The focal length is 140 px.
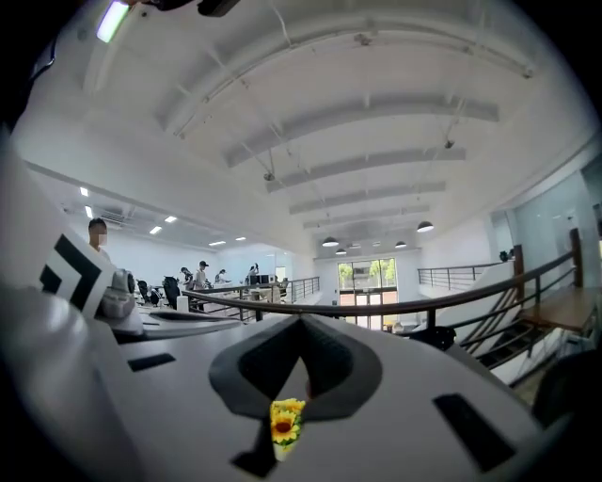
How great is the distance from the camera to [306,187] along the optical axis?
395.4 centimetres

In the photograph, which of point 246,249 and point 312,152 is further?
point 246,249

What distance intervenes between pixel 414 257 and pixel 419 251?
38.8 cm

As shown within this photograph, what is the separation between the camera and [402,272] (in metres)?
5.47

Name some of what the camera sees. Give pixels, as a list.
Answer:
- sunflowers (285, 422)

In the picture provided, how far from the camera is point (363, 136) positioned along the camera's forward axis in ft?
7.66

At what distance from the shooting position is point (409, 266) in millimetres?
5391

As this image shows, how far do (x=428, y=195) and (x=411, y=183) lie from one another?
94.3cm

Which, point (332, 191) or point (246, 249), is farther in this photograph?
point (246, 249)

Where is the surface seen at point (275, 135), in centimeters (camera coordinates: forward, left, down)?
(218.9, 50.7, -198.3)

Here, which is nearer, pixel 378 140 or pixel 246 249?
pixel 378 140

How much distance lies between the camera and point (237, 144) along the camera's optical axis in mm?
2286

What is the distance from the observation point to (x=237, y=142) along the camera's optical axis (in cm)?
224.5

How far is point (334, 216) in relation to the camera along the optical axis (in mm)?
5565

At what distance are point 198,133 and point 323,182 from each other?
314.7 cm

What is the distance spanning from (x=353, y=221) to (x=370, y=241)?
1437 millimetres

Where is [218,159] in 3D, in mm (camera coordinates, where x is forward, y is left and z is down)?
(2523, 1803, -1815)

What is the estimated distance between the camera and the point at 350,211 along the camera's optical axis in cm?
511.8
